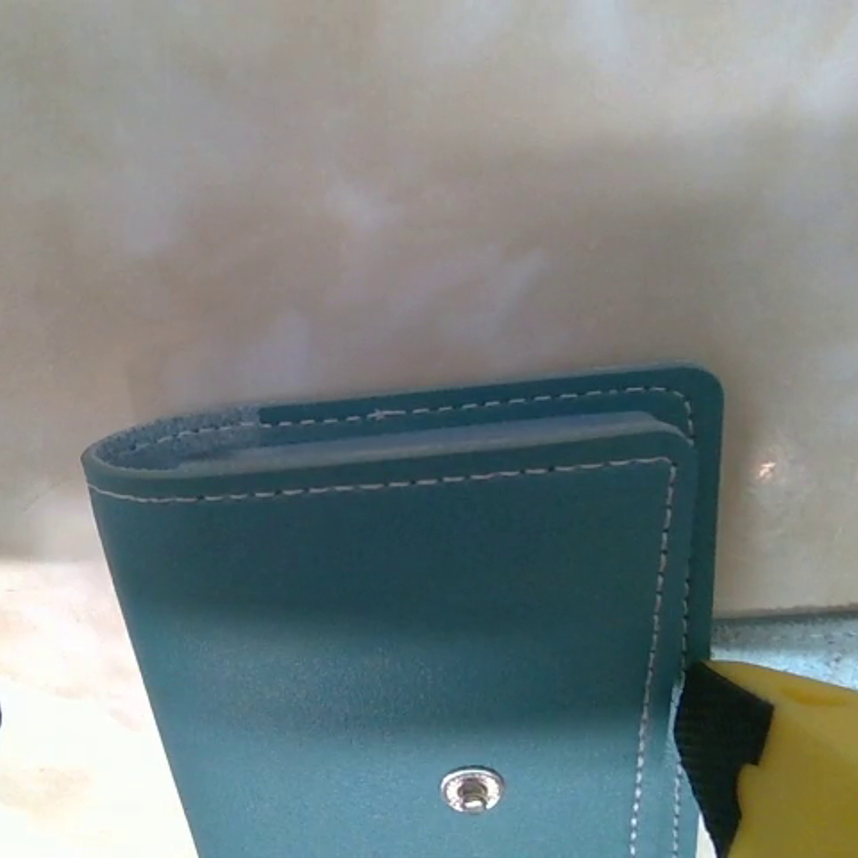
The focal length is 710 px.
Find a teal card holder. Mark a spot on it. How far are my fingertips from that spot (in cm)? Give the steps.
Where the fingertips would meet: pixel (335, 691), depth ≈ 9.4 cm
Teal card holder: pixel (415, 608), depth ≈ 8.6 cm
Forward = object depth − fingertip depth = 8.6 − 9.4 = -0.8 cm
Right of the fingertips ≈ 1.0 cm
Down from the fingertips ≈ -1.3 cm
Total distance = √(forward² + right² + down²) = √((-0.8)² + 1.0² + (-1.3)²) = 1.8 cm
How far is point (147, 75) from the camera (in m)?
0.084
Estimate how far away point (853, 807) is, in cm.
6.4
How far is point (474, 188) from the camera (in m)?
0.085
